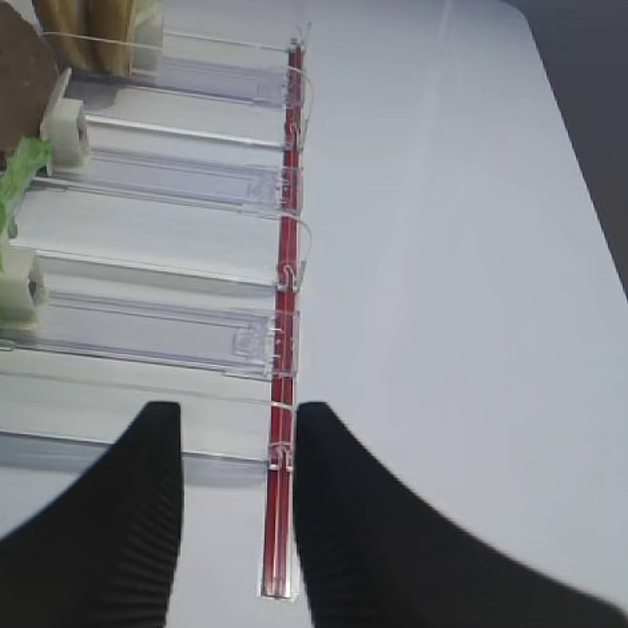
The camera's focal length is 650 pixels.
**Tell me the sideways distance I'd have to cover to line up with the red strip at (x=279, y=511). Use inches. Tell me briefly.**
My estimate is 0.7 inches right.

**What's the range from the camera to the red strip at (x=279, y=511) in inches? Tell me briefly.**
About 11.4 inches.

**Vertically, in the tool's frame, how far is it from the tool tip's line to the red strip at (x=279, y=511) in inches? Tell me briefly.**
Around 4.9 inches down, I think.

